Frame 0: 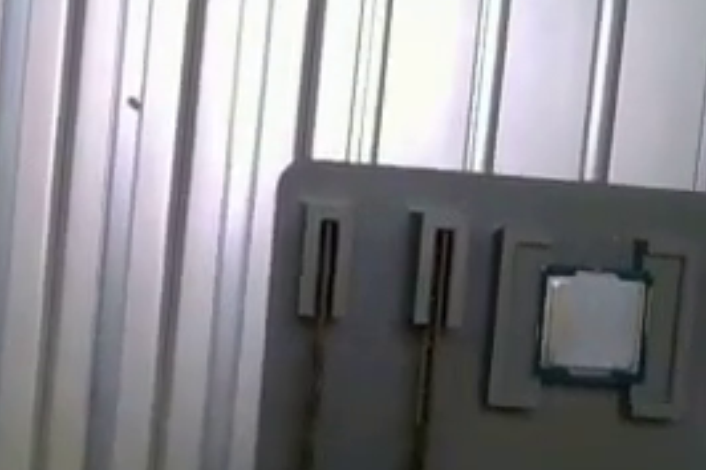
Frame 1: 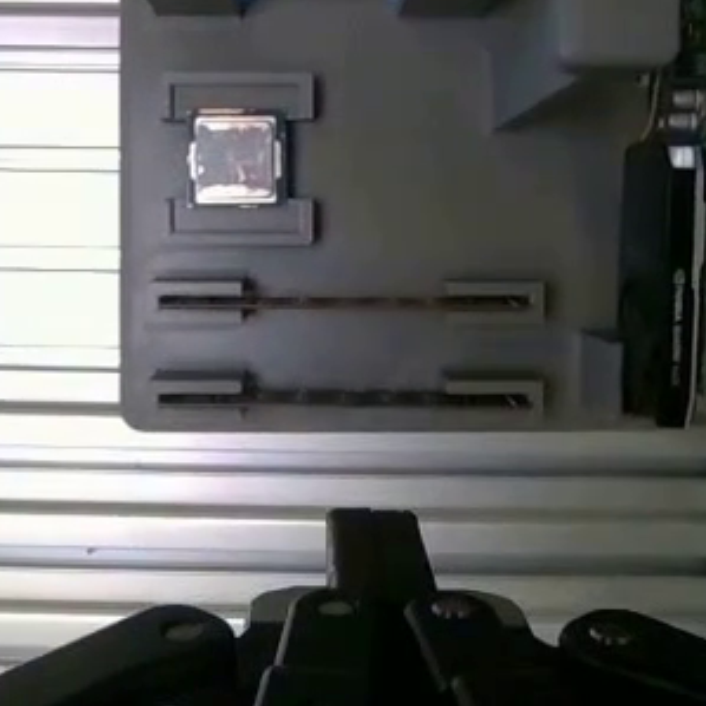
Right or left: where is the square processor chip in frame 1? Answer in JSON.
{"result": "left"}
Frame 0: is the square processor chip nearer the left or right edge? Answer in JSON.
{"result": "right"}
